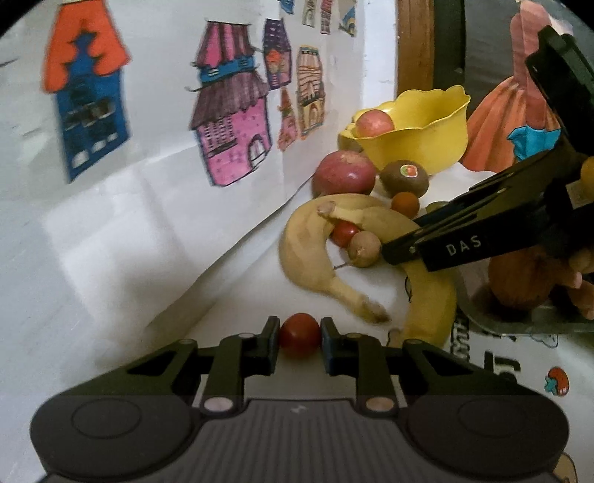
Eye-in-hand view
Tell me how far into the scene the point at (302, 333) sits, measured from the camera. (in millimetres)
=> It's about 140 mm away.
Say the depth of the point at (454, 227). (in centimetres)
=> Its depth is about 12.0 cm.
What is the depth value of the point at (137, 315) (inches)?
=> Somewhere near 4.4 in.
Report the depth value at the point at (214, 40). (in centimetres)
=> The point at (214, 40) sits about 12.1 cm away.
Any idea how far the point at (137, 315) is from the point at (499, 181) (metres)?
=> Just about 0.234 m.
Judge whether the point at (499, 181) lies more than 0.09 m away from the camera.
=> Yes.
